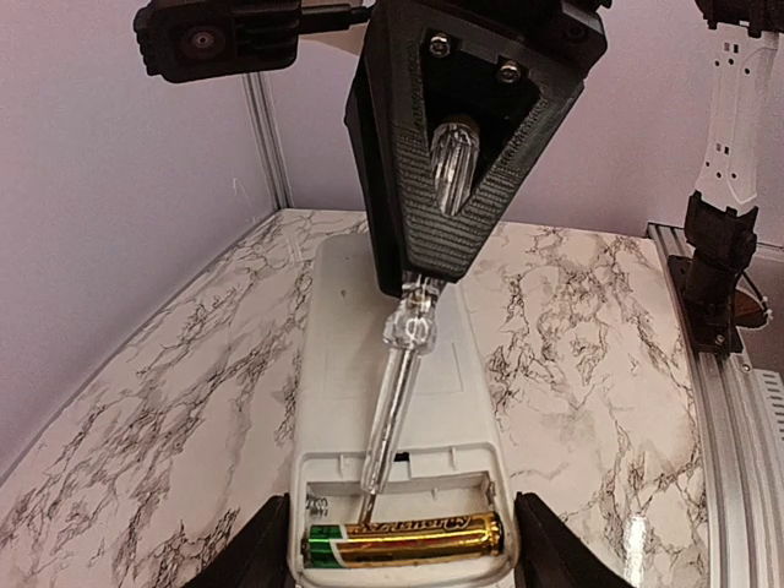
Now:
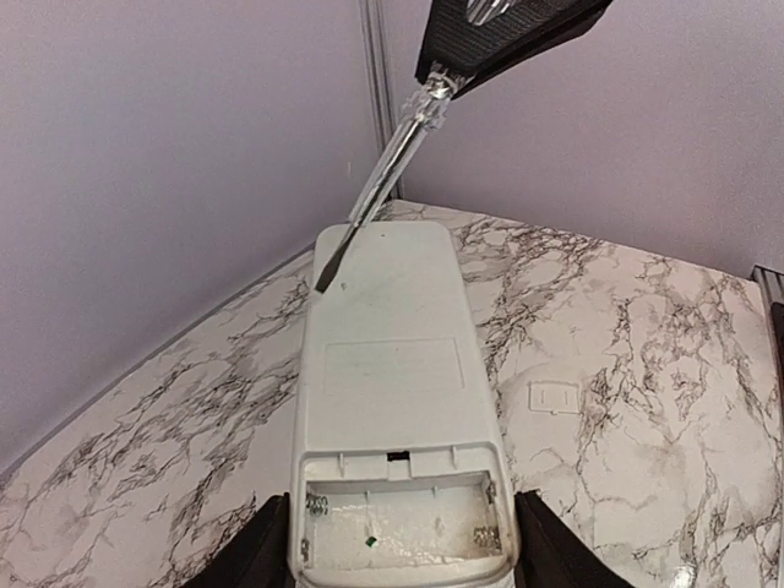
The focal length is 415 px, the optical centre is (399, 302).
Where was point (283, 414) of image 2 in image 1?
[197, 440]
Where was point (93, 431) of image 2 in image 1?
[25, 488]
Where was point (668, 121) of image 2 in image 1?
hidden
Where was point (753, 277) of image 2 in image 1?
[648, 234]
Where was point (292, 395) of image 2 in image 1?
[202, 419]
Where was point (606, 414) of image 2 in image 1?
[508, 391]
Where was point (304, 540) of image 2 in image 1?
on the gripper
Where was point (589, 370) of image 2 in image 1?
[486, 350]
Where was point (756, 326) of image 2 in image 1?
[654, 281]
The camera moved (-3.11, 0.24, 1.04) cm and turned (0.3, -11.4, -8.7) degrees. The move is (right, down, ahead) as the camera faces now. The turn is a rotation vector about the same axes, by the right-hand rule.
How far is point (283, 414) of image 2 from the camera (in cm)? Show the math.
Same point in image 1: (197, 440)
Lens distortion: too large to triangulate
Depth ≈ 39.2 cm
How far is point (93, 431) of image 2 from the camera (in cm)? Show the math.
Same point in image 1: (25, 488)
Lens distortion: too large to triangulate
Depth ≈ 37.9 cm
